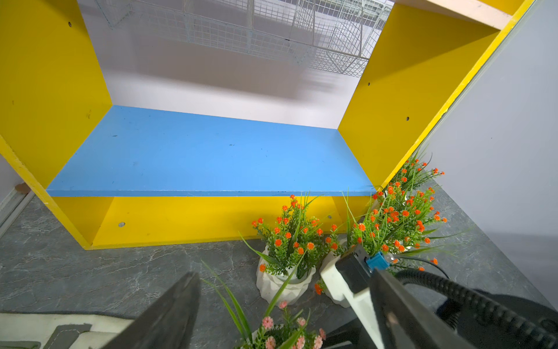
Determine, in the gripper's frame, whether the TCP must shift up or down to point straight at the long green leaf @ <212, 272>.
down
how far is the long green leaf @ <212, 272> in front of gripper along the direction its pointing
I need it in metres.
0.172
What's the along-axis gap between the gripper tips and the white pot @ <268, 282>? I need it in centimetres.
13.3
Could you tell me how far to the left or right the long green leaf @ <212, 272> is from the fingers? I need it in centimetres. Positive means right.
-12.1
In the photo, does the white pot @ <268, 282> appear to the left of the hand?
yes
